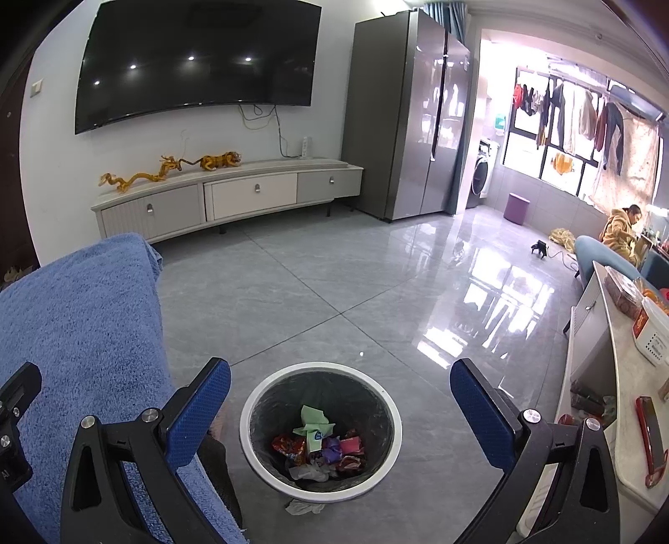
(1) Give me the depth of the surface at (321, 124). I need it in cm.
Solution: 172cm.
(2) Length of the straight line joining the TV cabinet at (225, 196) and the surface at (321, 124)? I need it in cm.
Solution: 100cm.
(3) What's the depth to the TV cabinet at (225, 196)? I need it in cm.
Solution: 128cm.
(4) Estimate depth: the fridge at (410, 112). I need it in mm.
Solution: 1415mm.
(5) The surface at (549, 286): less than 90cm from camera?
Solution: No.
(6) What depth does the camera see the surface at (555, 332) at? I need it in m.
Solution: 1.00m.
